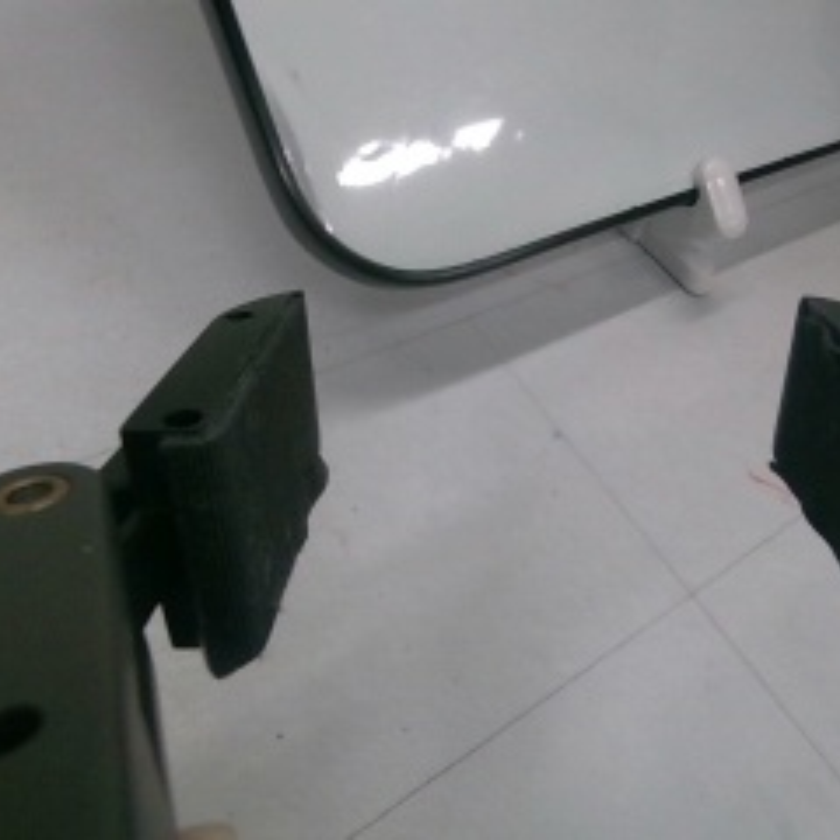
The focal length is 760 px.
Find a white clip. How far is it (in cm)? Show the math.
Location: (680, 236)
Opposite edges: (666, 265), (741, 187)
Span in the image = √((741 − 666)² + (265 − 187)²) = 108 px
Actual span ≈ 3.1 cm
Distance from the camera = focal length × actual span / span in the image = 760 × 3.1 / 108 = 21.8 cm
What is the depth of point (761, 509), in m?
0.189
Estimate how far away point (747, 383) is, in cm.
21.5
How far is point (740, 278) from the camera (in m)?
0.241
